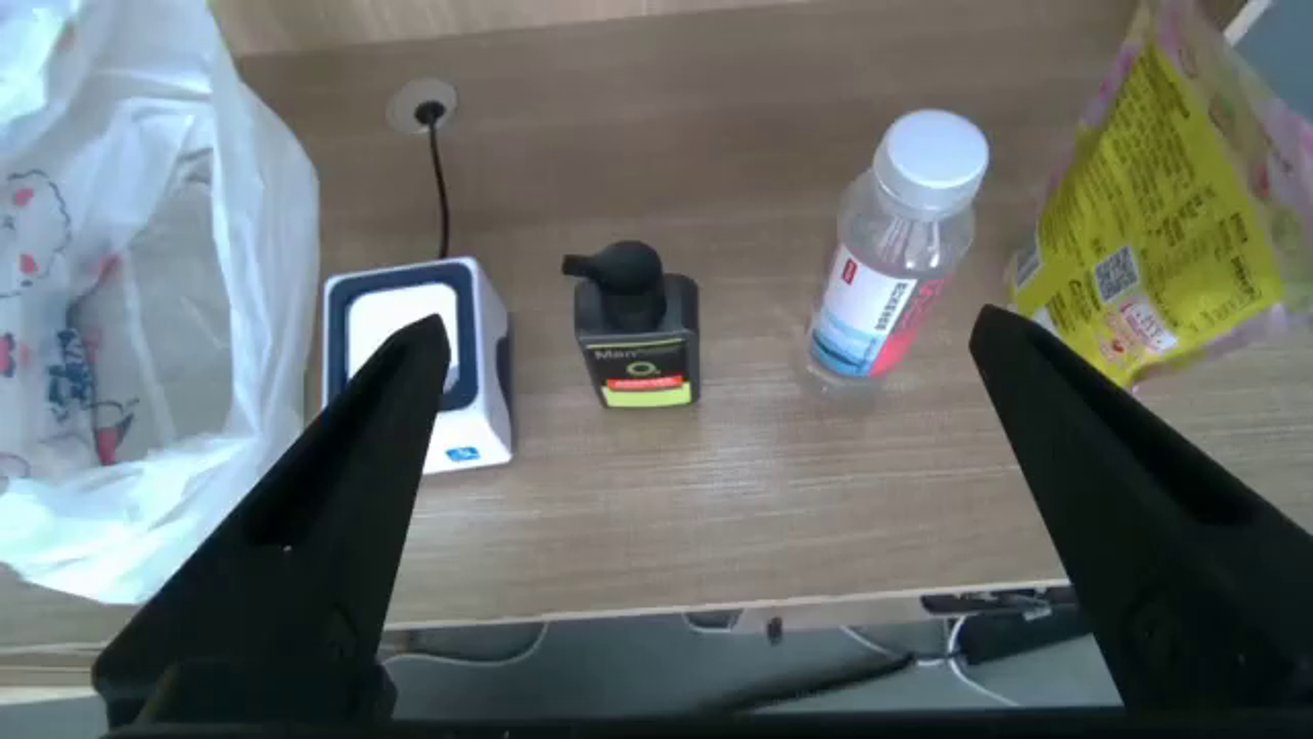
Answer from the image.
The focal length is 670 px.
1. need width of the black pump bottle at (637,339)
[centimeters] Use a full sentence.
The true width of the black pump bottle at (637,339) is 6.3 centimeters.
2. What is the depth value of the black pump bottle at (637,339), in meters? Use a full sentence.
Along the camera's viewing axis, the black pump bottle at (637,339) is 0.338 meters out.
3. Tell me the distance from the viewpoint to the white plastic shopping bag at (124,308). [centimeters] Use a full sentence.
The estimated depth of the white plastic shopping bag at (124,308) from the camera is 47.6 centimeters.
